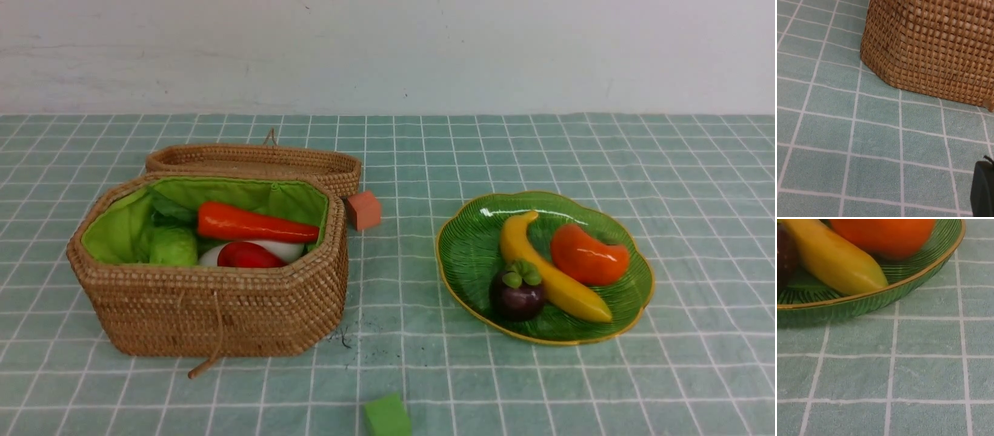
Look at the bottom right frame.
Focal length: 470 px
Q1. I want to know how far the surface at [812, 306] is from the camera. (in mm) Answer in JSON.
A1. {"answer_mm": 304}

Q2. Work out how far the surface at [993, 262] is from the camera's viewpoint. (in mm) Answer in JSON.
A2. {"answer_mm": 398}

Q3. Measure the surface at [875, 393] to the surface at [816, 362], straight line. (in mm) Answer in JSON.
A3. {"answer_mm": 49}

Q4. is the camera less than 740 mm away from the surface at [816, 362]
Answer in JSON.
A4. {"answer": true}

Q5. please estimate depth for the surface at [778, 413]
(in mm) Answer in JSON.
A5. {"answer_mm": 280}

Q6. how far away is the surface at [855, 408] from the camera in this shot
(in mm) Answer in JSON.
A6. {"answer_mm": 279}

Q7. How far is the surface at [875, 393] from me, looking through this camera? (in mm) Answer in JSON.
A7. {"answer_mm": 288}

